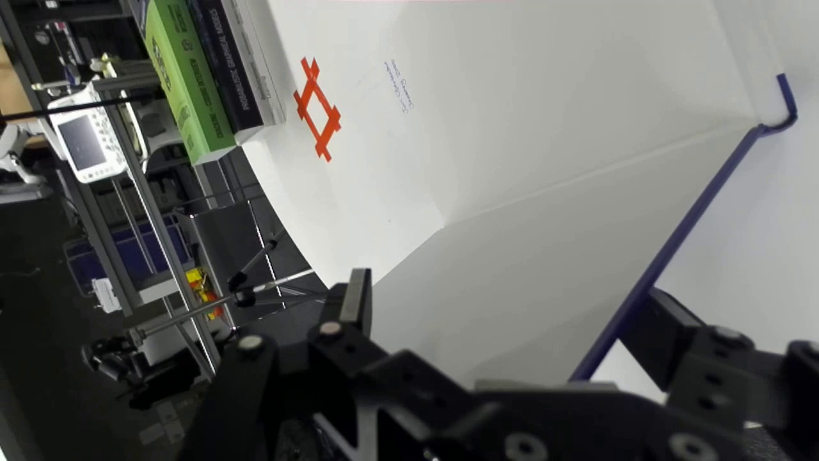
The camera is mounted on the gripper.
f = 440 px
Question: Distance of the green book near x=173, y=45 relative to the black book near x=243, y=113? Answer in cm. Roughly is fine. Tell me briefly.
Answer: Approximately 13 centimetres.

